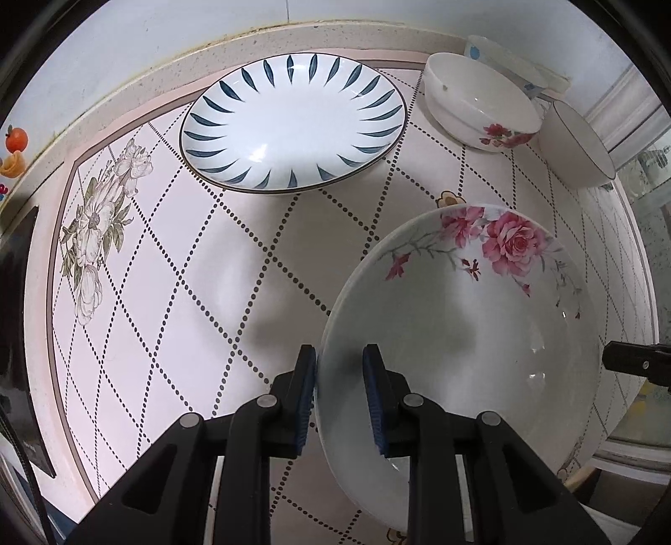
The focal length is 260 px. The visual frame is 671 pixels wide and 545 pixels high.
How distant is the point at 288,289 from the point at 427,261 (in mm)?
84

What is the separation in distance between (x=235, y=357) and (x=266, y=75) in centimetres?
25.0

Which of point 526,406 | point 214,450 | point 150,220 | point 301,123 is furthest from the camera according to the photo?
point 301,123

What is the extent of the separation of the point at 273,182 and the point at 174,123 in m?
0.155

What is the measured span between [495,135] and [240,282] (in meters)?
0.212

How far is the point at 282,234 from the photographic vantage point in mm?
163

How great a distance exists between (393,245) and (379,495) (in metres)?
0.130

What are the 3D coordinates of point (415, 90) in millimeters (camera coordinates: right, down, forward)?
(84, -206, 205)

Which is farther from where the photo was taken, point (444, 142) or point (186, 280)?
point (444, 142)

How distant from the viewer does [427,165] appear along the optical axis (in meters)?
0.181

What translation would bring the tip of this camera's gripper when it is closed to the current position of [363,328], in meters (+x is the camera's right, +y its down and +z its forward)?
(0.013, -0.014, -0.005)

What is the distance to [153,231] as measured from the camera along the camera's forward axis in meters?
0.161

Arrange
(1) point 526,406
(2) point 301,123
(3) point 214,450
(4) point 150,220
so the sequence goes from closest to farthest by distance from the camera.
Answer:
(3) point 214,450 → (1) point 526,406 → (4) point 150,220 → (2) point 301,123

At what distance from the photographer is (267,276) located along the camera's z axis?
15.7cm

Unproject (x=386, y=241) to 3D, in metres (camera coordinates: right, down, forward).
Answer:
(0.023, -0.020, 0.119)

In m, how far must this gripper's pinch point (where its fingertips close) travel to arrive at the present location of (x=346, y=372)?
0.015

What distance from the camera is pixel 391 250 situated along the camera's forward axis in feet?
0.401

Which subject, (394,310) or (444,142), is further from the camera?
(444,142)

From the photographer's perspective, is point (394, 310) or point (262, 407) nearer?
point (262, 407)

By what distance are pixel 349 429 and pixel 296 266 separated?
0.328ft

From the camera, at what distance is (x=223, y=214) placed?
16.5 cm

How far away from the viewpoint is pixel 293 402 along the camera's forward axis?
0.079 meters

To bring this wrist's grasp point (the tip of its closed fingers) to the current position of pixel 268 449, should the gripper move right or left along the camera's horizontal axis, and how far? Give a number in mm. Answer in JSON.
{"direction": "left", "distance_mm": 21}

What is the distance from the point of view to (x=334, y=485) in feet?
0.428

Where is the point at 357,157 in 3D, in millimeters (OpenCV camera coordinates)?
(15, -93, 171)

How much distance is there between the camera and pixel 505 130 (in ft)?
0.434

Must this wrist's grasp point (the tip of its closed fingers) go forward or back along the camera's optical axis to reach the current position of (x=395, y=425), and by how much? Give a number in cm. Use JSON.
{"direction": "back", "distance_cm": 6.0}
